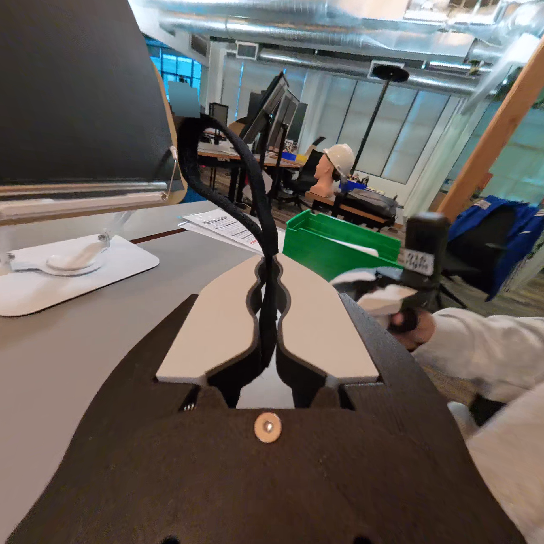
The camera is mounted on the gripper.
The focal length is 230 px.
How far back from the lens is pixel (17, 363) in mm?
236 millimeters
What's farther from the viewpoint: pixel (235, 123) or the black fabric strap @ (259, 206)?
pixel (235, 123)
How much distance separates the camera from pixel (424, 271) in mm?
306 millimeters
